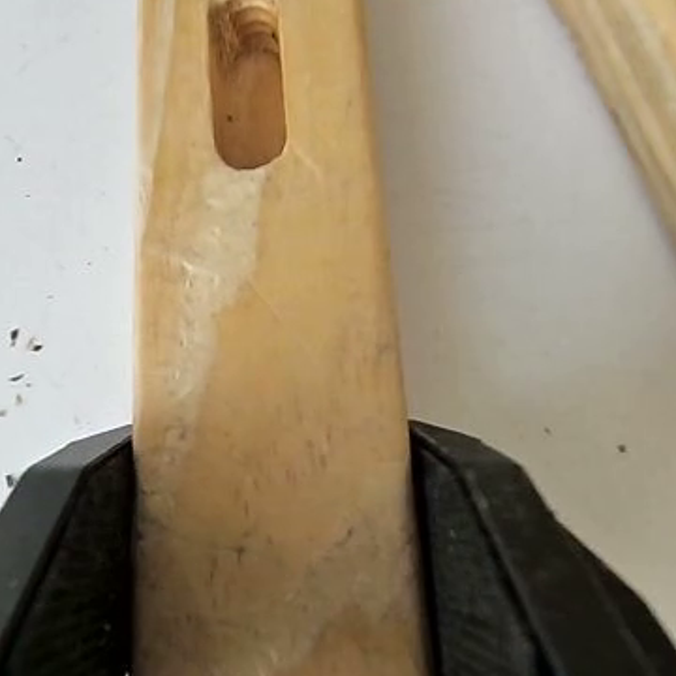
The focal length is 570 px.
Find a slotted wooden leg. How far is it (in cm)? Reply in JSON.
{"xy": [263, 329], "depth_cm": 8.4}
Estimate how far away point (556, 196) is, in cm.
11.5
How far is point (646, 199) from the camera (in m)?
0.12
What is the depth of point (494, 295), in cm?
10.9
